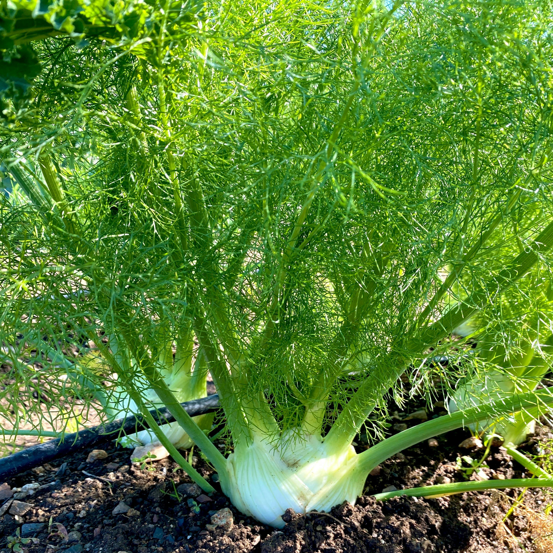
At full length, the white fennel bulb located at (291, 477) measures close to 11.4 centimetres.
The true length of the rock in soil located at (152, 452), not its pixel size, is 3.5 centimetres.
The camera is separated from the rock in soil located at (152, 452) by 76.5 centimetres.
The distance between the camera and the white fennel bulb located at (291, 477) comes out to 69.3 centimetres.
